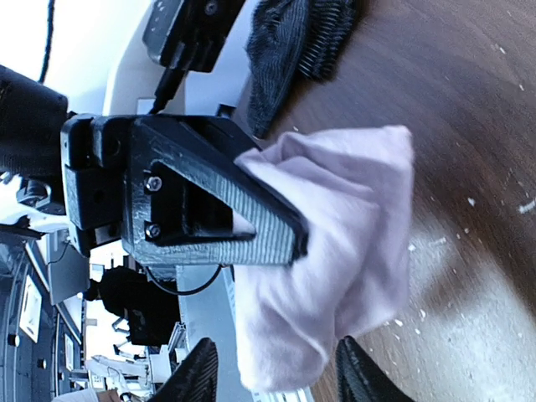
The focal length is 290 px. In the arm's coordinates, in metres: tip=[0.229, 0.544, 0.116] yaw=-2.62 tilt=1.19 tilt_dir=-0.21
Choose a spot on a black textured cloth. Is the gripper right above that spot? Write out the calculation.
Black textured cloth: at (300, 35)
Spot straight below the gripper: (324, 343)
Error right in the image ~ -0.061 m
Error up in the image ~ 0.238 m
Image right, in the arm's axes = (cos(yaw), sin(yaw)) = (cos(-2.62), sin(-2.62)) = (-0.867, -0.498)
Image up, in the arm's axes = (-sin(yaw), cos(yaw)) = (0.498, -0.867)
Move = error right * image right + error up * image up = -0.061 * (-0.867, -0.498) + 0.238 * (0.498, -0.867) = (0.171, -0.176) m
Goal = tip + move = (0.229, 0.544) + (0.171, -0.176) = (0.400, 0.368) m
Distance to move = sqrt(0.171**2 + (-0.176)**2) = 0.245 m
Lined up (within 0.02 m)? 0.245 >= 0.02, so no
